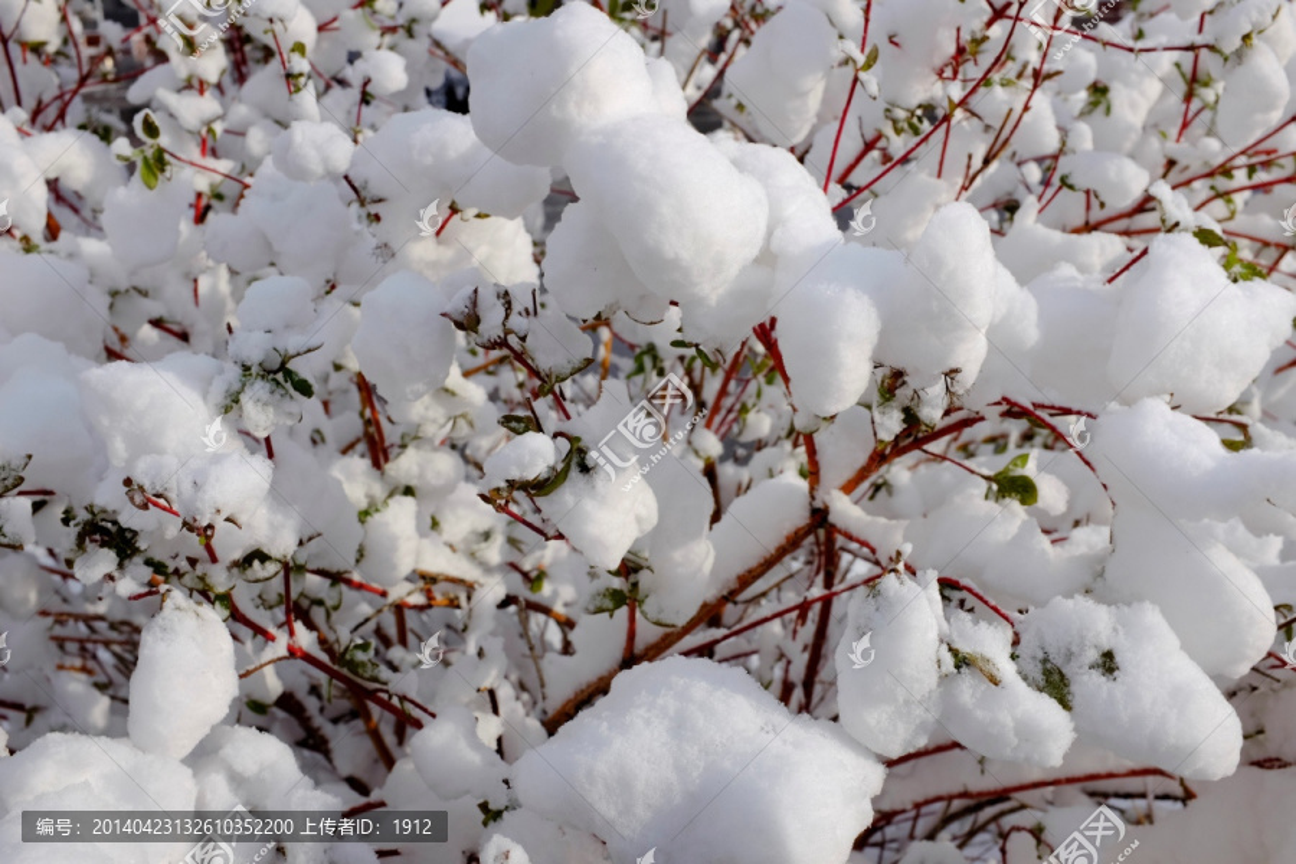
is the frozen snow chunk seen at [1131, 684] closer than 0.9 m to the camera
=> yep
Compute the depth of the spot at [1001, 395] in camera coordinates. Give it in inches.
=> about 28.9 in
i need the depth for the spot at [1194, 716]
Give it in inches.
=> about 24.5 in
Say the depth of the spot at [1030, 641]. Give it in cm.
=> about 66.9 cm
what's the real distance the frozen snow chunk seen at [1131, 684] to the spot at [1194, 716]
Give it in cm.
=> about 3.5 cm
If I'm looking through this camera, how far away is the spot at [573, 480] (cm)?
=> about 69.6 cm
